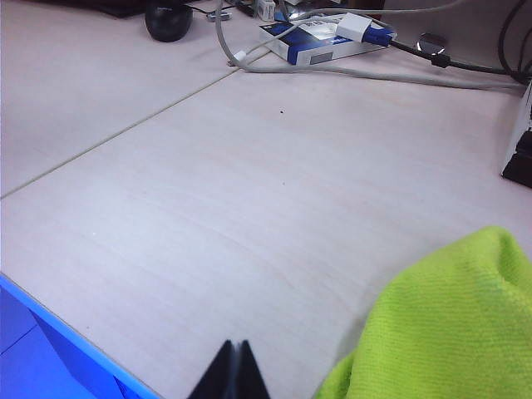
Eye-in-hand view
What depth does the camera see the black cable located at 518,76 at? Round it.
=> 51 centimetres
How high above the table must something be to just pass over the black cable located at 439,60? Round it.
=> 2 centimetres
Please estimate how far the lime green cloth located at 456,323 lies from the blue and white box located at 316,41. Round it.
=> 44 centimetres
